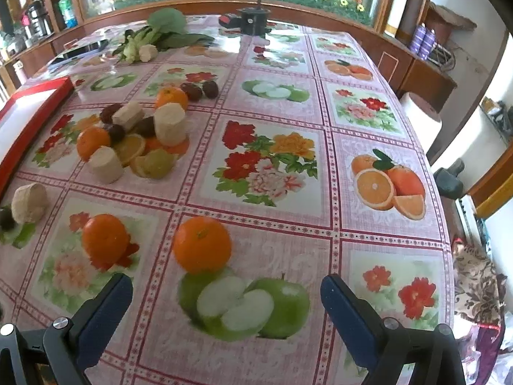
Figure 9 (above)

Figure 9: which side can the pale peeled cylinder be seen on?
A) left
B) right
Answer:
A) left
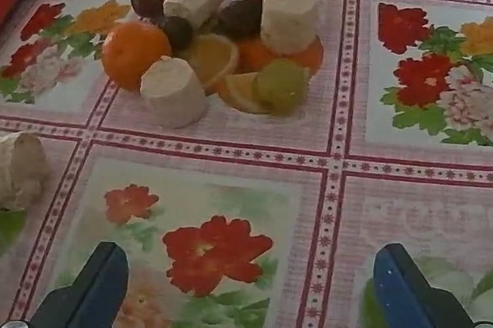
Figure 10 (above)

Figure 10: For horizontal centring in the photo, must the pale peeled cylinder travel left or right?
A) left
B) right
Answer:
B) right
